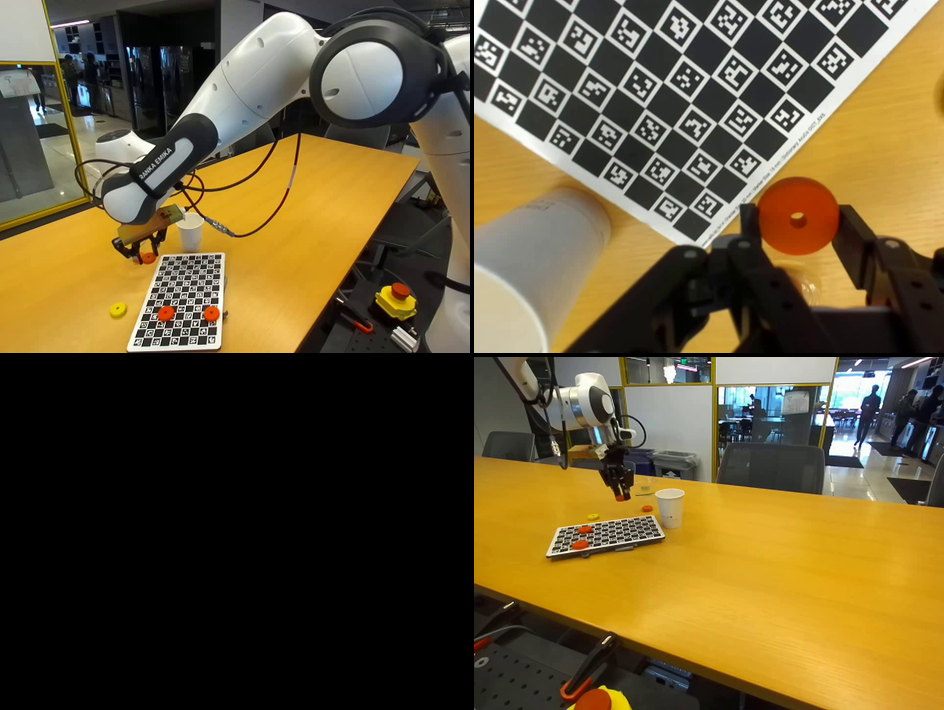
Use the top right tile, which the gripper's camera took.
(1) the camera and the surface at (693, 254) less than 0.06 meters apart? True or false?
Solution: false
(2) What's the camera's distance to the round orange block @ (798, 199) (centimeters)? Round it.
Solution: Estimated at 15 centimeters.
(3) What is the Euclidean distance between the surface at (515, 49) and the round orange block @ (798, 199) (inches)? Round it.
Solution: I'd say 7 inches.
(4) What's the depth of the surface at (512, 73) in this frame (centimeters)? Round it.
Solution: It's about 22 centimeters away.
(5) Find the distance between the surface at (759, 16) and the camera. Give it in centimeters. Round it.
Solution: The surface at (759, 16) sits about 19 centimeters away.
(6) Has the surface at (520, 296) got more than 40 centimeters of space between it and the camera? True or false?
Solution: false
